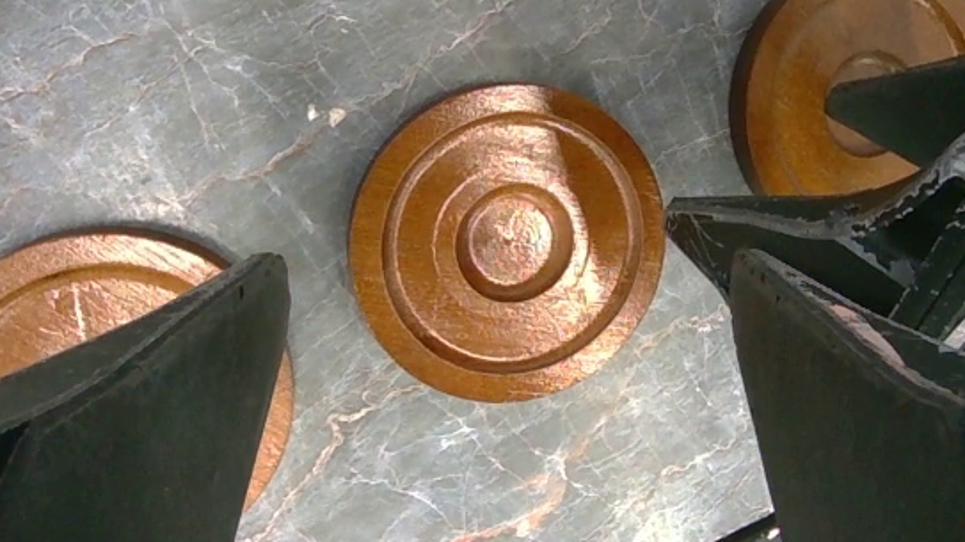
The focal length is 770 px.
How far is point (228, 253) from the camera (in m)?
0.245
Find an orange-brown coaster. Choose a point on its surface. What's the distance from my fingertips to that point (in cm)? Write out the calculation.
Where the fingertips would meet: pixel (504, 271), depth ≈ 14.9 cm
Orange-brown coaster: pixel (505, 215), depth ≈ 26.0 cm
Forward = object depth − fingertip depth = 26.0 − 14.9 = 11.1 cm
Right of the fingertips ≈ -0.1 cm
Down from the fingertips ≈ -0.5 cm
Straight-line distance = √(forward² + right² + down²) = √(11.1² + (-0.1)² + (-0.5)²) = 11.1 cm
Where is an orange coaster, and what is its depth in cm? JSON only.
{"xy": [77, 283], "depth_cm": 22.7}
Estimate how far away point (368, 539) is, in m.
0.269
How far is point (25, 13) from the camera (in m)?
0.222
